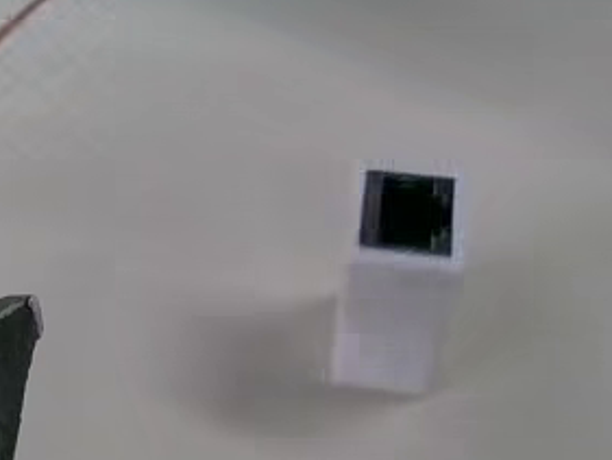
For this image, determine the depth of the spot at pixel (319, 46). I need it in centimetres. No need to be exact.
From the viewpoint of this photo, the spot at pixel (319, 46) is 20 centimetres away.

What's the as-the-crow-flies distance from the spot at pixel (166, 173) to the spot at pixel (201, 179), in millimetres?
The spot at pixel (166, 173) and the spot at pixel (201, 179) are 7 millimetres apart.

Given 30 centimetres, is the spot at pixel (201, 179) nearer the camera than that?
yep

